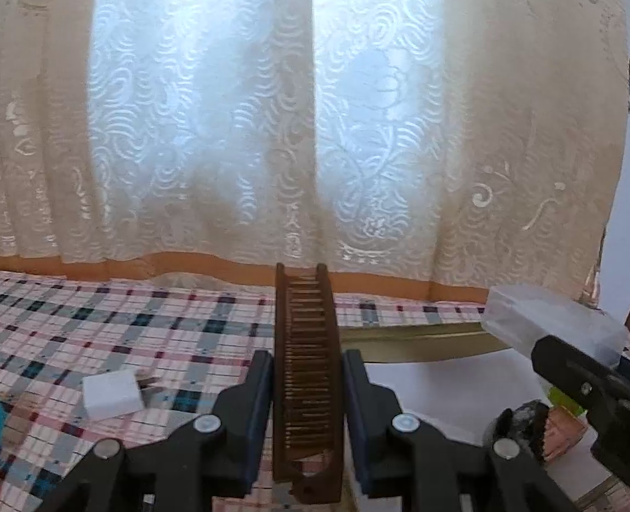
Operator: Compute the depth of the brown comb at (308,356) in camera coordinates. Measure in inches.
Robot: 4.5
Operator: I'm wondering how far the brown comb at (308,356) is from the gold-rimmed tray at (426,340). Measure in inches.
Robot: 8.3
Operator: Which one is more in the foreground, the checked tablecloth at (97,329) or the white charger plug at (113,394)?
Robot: white charger plug
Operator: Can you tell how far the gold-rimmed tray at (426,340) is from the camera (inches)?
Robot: 11.5
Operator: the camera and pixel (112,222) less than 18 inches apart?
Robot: Yep.
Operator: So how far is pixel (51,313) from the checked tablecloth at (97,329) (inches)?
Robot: 3.3
